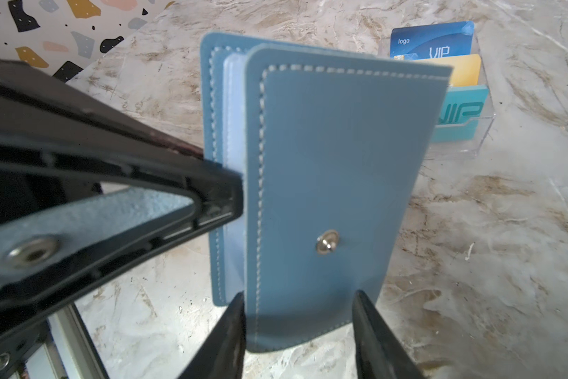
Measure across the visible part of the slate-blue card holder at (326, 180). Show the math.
Real size ≈ 10.2 cm
Edge pixels: (282, 349), (327, 48)
Apparent size = sqrt((327 - 282)^2 + (349 - 48)^2) = 304 px
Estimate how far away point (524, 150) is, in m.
0.260
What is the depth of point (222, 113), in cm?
6.9
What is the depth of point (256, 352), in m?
0.090
